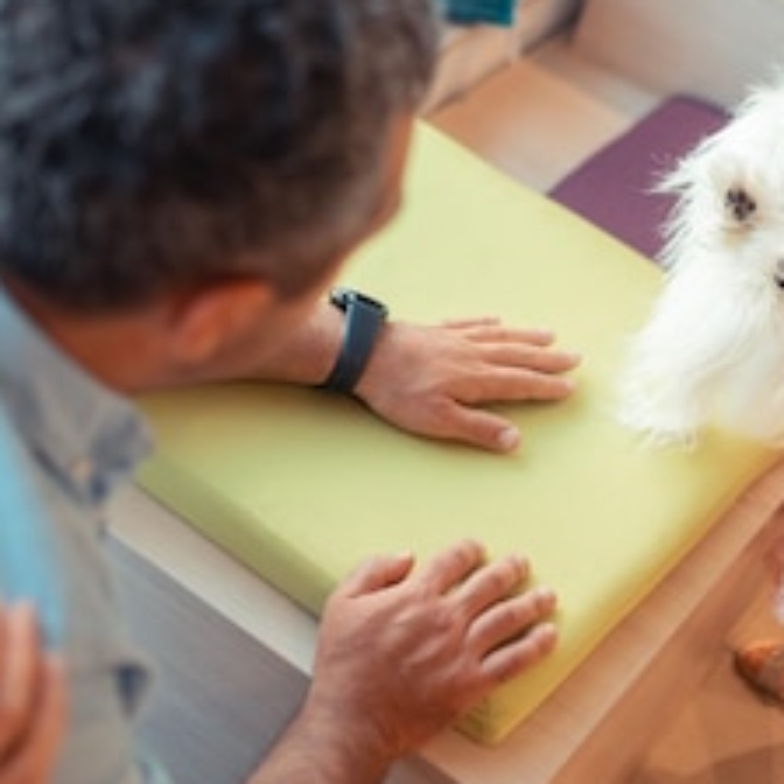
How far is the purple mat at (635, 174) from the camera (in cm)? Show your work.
Edges: (697, 97), (624, 243)
Actual size ≈ 20.6 cm
Size in the image = √((697 − 624)² + (243 − 97)²) = 163 px
Focal length ≈ 1860 px
Distance from the camera = focal length × actual size / size in the image = 1860 × 20.6 / 163 = 235.1 cm
